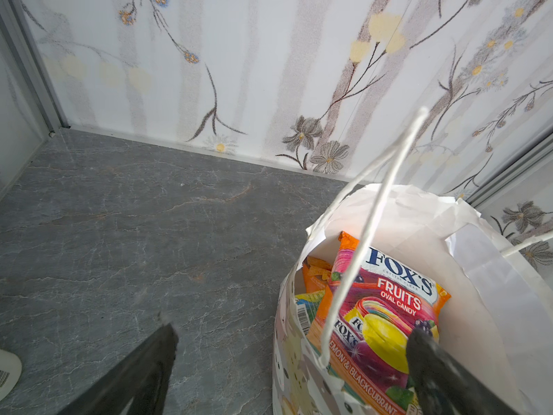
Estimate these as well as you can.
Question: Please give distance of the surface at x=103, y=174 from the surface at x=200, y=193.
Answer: Approximately 6.5 inches.

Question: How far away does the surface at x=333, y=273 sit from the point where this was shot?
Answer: Approximately 9.3 inches.

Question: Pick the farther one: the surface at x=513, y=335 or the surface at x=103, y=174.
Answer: The surface at x=103, y=174.

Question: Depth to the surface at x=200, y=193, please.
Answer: Approximately 18.4 inches.

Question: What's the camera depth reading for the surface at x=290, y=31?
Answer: Approximately 16.2 inches.

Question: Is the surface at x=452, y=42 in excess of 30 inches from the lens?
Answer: No.

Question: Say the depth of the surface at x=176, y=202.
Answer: Approximately 17.4 inches.

